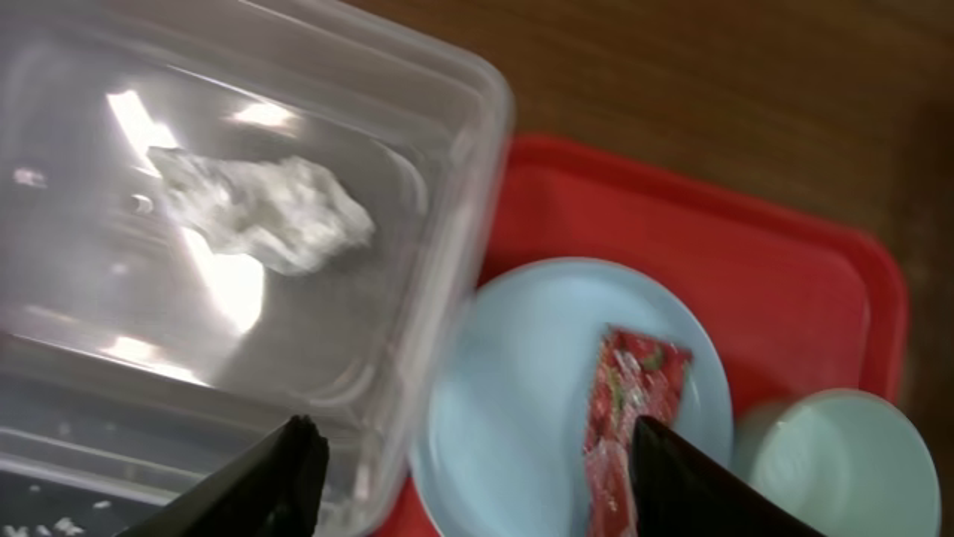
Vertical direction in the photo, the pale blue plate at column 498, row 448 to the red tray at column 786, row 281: up.
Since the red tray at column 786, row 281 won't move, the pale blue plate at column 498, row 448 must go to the right in the image to meet it.
